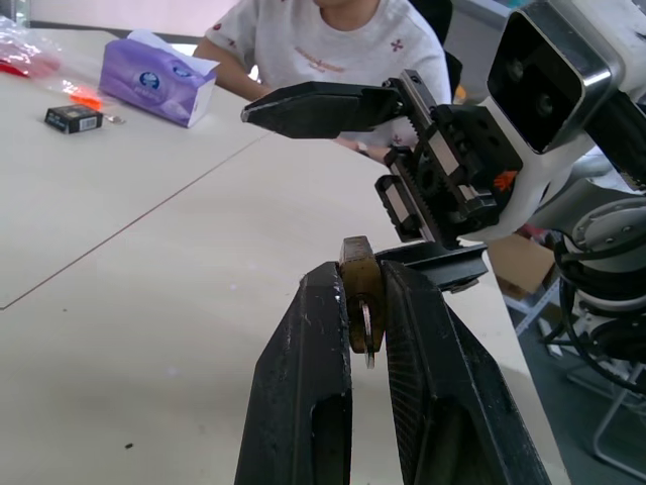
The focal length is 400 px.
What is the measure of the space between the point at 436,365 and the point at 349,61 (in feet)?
2.829

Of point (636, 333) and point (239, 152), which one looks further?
point (239, 152)

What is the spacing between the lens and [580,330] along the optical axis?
29.3 cm

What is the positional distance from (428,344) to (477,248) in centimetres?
11.1

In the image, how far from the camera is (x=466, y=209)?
14.6 cm

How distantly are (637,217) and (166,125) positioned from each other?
48.0 centimetres

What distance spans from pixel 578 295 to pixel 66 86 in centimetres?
56.5

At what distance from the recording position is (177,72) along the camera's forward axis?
48.0cm

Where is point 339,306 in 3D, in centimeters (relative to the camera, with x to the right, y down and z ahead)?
(0.3, 1.2, 7.7)

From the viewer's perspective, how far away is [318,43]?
823 millimetres

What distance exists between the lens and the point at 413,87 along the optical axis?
0.578 feet

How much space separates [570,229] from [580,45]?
153 mm

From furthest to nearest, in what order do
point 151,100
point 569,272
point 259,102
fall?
point 151,100 → point 569,272 → point 259,102

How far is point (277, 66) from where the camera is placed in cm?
85.8

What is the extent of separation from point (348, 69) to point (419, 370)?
2.822ft

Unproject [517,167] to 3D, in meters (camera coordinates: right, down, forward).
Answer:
(0.073, -0.030, 0.148)

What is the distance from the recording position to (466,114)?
0.156m

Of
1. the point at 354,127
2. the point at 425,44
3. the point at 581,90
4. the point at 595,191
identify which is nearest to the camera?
the point at 581,90

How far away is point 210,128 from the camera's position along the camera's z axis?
538 mm

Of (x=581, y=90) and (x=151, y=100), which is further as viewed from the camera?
(x=151, y=100)

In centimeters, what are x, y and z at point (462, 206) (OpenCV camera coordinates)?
(5.2, -1.5, 14.8)

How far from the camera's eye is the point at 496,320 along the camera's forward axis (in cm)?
42.8

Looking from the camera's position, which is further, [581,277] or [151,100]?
[151,100]
